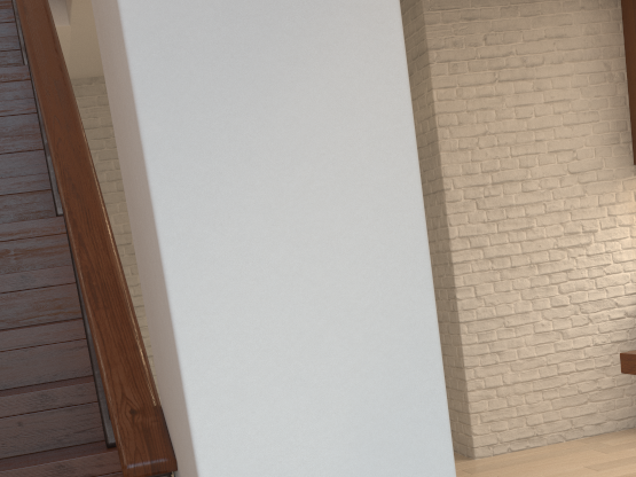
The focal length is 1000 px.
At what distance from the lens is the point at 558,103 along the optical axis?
259 inches

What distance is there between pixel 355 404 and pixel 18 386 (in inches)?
76.7

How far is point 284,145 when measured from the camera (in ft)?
5.46

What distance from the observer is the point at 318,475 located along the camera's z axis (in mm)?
1644

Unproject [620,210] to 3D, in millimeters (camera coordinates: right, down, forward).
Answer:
(1960, -171, 6653)

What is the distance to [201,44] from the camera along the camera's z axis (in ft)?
5.38

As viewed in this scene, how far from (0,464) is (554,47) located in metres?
4.76

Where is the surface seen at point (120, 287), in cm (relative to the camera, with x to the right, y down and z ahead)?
(-45, 11, 233)

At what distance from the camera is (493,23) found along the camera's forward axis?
6487mm

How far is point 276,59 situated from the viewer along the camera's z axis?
167 centimetres

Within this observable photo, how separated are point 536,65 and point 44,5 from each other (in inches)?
148

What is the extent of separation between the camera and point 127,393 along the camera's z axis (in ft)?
6.68

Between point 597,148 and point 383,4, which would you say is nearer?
point 383,4

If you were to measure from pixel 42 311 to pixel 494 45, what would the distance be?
382 centimetres

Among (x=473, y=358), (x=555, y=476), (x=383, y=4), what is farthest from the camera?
(x=473, y=358)

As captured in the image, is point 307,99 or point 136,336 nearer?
point 307,99

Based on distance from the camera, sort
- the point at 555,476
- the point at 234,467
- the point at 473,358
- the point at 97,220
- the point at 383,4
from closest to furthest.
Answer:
the point at 234,467 < the point at 383,4 < the point at 97,220 < the point at 555,476 < the point at 473,358

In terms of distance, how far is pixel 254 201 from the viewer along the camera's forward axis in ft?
5.40

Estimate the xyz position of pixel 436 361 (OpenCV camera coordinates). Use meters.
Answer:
(0.20, 0.21, 1.71)

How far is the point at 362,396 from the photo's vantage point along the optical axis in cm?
167

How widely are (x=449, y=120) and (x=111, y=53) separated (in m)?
4.72

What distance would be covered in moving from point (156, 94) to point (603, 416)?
5.55 meters

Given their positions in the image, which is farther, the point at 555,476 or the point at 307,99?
the point at 555,476
